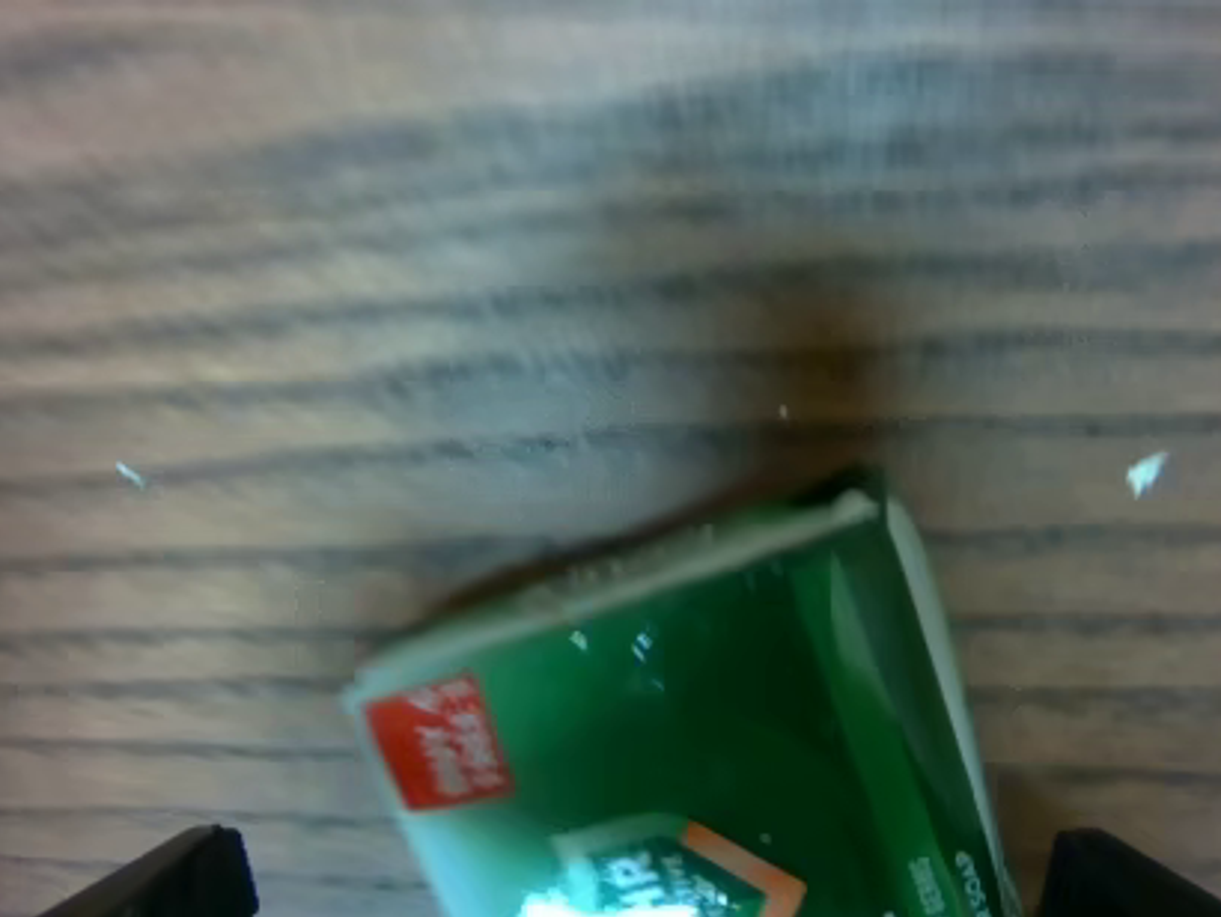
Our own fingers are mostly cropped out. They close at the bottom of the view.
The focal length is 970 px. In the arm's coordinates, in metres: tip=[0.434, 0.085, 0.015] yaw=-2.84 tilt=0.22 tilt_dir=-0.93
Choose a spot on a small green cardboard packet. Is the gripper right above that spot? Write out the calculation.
Small green cardboard packet: at (668, 748)
Going straight down, the gripper lands at: (629, 886)
Gap right in the image: about 0.003 m
Gap up in the image: about 0.018 m
Image right, in the arm's axes = (cos(yaw), sin(yaw)) = (cos(-2.84), sin(-2.84)) = (-0.955, -0.297)
Image up, in the arm's axes = (-sin(yaw), cos(yaw)) = (0.297, -0.955)
Move = gap right * image right + gap up * image up = 0.003 * (-0.955, -0.297) + 0.018 * (0.297, -0.955) = (0.002, -0.018) m
Goal = tip + move = (0.434, 0.085) + (0.002, -0.018) = (0.436, 0.067) m
Length of the move = sqrt(0.002^2 + (-0.018)^2) = 0.018 m
Lined up (within 0.02 m)? 0.018 < 0.02, so yes
